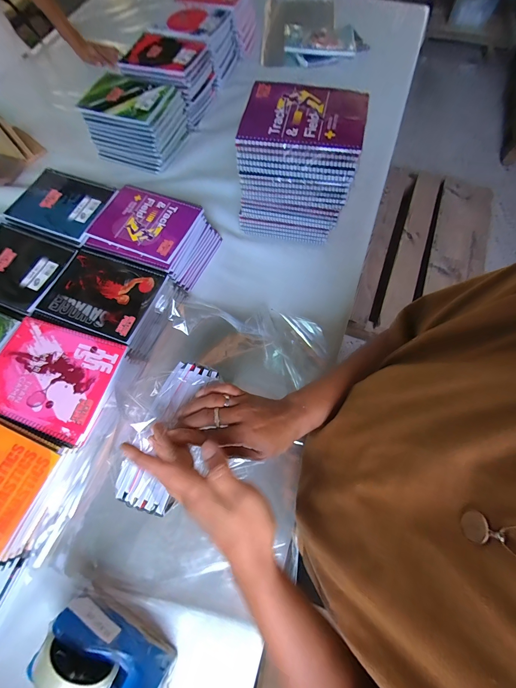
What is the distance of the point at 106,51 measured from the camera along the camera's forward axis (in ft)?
3.04

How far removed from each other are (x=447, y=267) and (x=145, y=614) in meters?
1.55

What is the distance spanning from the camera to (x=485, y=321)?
0.699 ft

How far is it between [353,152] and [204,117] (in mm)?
605

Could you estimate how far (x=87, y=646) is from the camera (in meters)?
0.34

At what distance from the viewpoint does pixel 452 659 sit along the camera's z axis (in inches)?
5.81

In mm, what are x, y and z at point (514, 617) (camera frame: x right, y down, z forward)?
(123, 131, 135)

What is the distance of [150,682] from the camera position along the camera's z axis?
340 millimetres

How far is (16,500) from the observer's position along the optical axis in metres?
0.39

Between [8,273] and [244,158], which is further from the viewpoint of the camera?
[8,273]

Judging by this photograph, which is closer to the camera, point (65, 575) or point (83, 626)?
point (83, 626)

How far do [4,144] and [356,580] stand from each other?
1.22m

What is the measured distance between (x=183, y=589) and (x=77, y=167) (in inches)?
39.36

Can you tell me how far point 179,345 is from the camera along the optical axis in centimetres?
55.3

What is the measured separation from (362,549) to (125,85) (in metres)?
1.01

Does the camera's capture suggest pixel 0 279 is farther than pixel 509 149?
No

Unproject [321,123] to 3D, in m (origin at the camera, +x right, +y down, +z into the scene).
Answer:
(0.098, -0.342, 0.435)

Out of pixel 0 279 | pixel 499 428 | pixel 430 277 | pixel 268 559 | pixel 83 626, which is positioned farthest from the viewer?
pixel 430 277

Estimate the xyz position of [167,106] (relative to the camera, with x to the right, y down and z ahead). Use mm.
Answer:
(-219, -573, 676)

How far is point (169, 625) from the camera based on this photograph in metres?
0.40

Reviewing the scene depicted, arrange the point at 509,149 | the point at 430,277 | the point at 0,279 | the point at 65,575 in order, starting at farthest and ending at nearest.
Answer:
the point at 509,149
the point at 430,277
the point at 0,279
the point at 65,575

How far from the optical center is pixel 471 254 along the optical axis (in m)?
1.32
